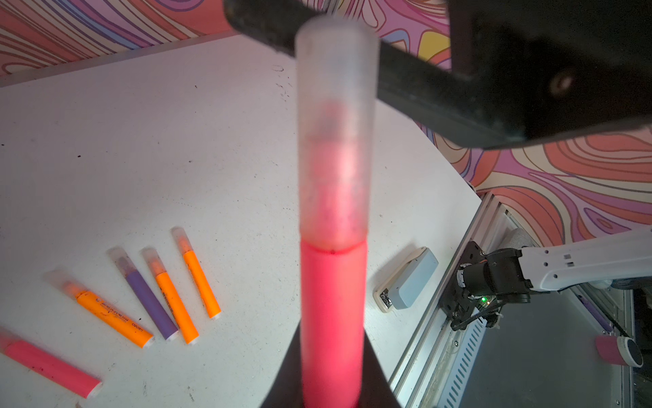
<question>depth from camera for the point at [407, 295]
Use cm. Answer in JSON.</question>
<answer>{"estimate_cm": 38.1}</answer>
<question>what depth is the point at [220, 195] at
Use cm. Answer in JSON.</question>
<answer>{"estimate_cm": 38.8}</answer>
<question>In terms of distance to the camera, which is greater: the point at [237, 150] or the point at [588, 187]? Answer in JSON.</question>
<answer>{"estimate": "point at [588, 187]"}</answer>
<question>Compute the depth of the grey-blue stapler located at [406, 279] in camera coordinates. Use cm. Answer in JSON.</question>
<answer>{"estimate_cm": 39.3}</answer>
